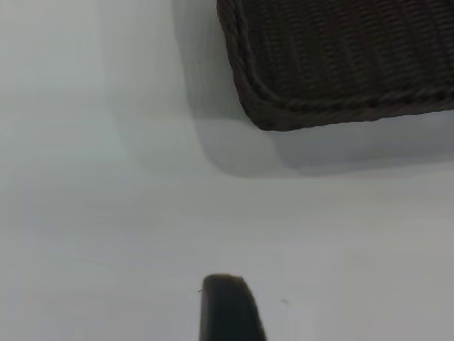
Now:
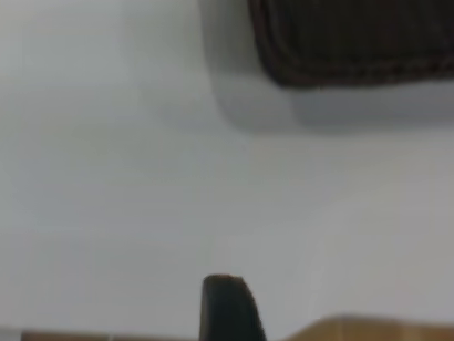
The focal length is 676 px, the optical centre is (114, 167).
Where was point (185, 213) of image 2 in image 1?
[174, 256]
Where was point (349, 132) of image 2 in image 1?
[334, 171]
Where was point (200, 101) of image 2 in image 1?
[185, 145]
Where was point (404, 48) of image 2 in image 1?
[382, 87]
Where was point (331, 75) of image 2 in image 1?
[311, 111]
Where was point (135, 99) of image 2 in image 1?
[120, 145]
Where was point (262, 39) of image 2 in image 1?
[242, 78]
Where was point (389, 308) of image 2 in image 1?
out of view
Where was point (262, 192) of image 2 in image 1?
[251, 232]
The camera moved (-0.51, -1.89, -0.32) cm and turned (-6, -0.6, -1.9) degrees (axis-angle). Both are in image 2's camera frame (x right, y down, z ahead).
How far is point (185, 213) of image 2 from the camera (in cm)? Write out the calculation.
Match in image 1: (174, 256)
Lens distortion: small
Without the rotation = (174, 256) rotated by (6, 0.6, 1.9) degrees = (179, 187)
Disparity in y = 187 − 213 = -26 px
Pixels from centre = 187 − 167 = 20 px
Depth = (focal length × move down − pixels from centre × move ahead) ÷ disparity = (676 × (-1.89) − 20 × (-0.32)) ÷ (-26) = (-1277.64 − (-6.4)) ÷ (-26) = -1271.24 ÷ (-26) = 48.9 cm
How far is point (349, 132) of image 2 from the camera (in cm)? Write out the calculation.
Match in image 1: (334, 171)
Lens distortion: small
Without the rotation = (334, 171) rotated by (6, 0.6, 1.9) degrees = (344, 107)
Disparity in y = 107 − 132 = -25 px
Pixels from centre = 107 − 167 = -60 px
Depth = (focal length × move down − pixels from centre × move ahead) ÷ disparity = (676 × (-1.89) − (-60) × (-0.32)) ÷ (-25) = (-1277.64 − 19.2) ÷ (-25) = -1296.84 ÷ (-25) = 51.9 cm
